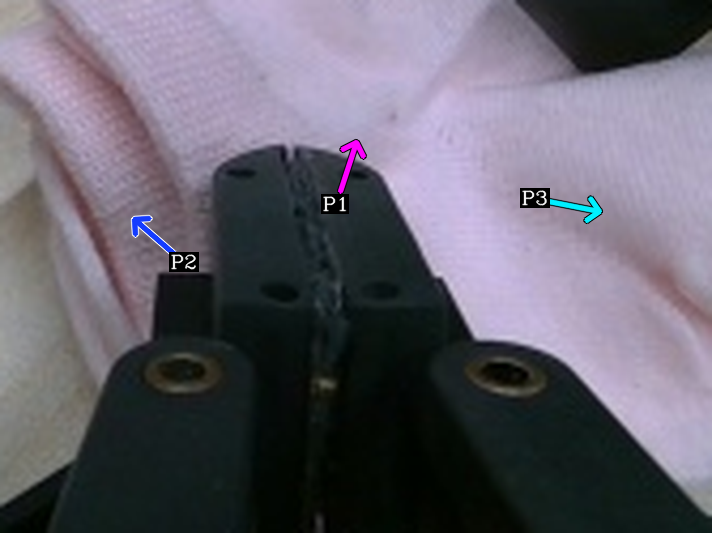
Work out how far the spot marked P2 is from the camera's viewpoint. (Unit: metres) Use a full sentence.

Measured from the camera, the spot marked P2 is 0.095 meters away.

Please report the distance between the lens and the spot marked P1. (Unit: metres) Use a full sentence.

The spot marked P1 has a depth from the camera of 0.108 meters.

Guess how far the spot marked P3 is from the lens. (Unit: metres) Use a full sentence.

The spot marked P3 is at a depth of 0.108 meters.

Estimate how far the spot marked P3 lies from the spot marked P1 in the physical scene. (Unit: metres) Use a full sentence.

The 3D distance between the spot marked P1 and the spot marked P3 comes to 0.028 meters.

